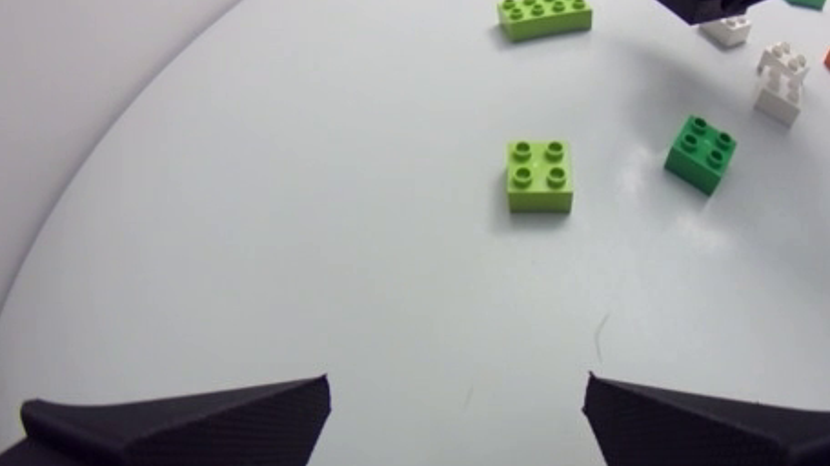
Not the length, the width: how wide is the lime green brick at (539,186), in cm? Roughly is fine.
About 3 centimetres, judging by the image.
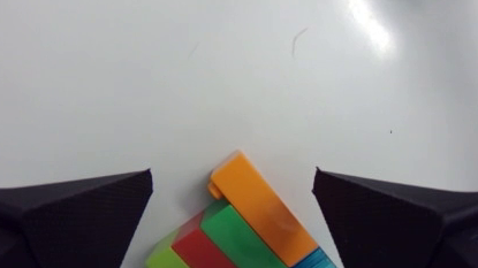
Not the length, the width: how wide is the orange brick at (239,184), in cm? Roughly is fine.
About 2 centimetres, judging by the image.
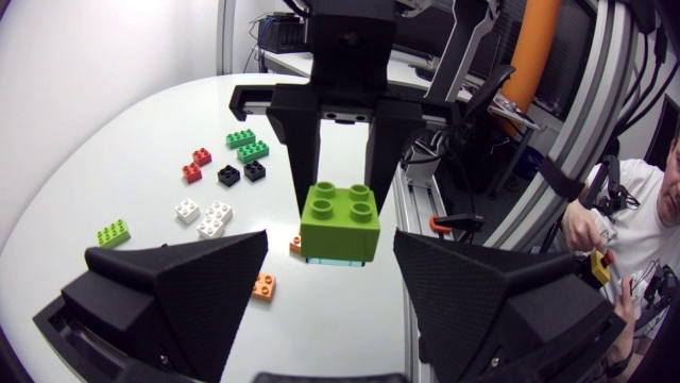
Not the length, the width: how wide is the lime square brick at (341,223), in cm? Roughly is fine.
About 3 centimetres, judging by the image.
